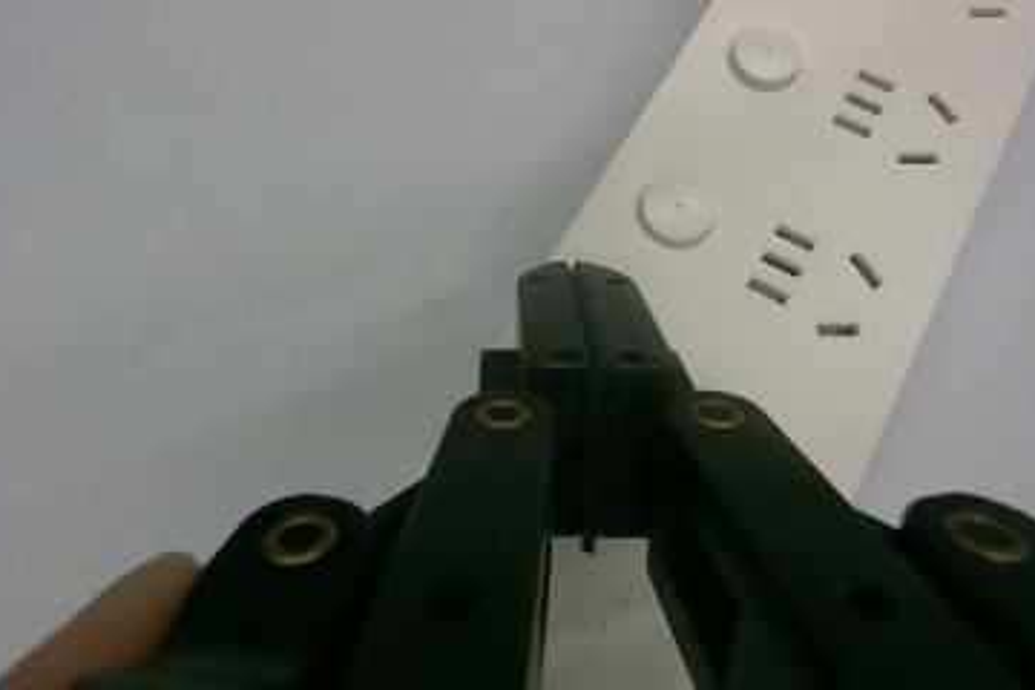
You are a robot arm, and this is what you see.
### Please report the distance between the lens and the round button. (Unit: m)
0.125 m

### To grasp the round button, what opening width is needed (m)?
0.015 m

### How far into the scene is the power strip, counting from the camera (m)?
0.125 m

